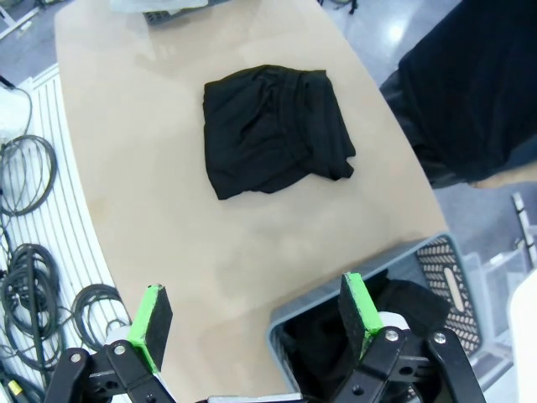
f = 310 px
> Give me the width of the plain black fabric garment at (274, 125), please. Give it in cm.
Around 24.2 centimetres.
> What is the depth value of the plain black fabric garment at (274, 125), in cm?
Around 48.7 centimetres.
